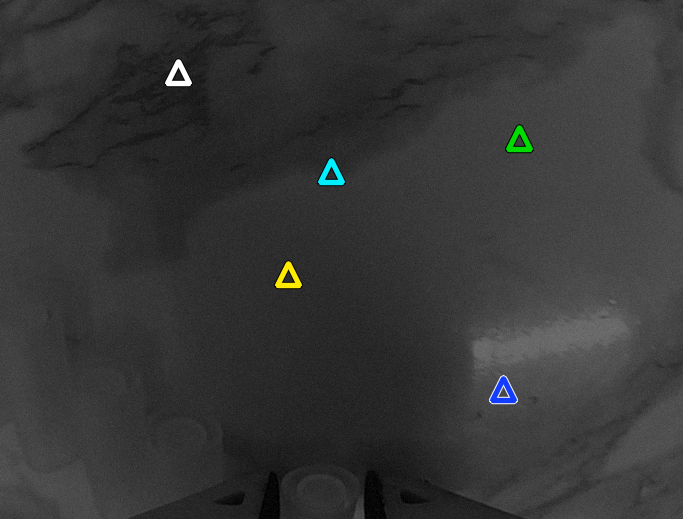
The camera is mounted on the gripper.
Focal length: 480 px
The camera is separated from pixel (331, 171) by 7 cm.
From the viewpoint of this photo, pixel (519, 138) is 7 cm away.
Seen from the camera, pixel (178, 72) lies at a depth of 7 cm.
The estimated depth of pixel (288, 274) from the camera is 8 cm.
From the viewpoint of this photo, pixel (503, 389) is 8 cm away.
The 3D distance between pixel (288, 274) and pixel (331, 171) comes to 2 cm.
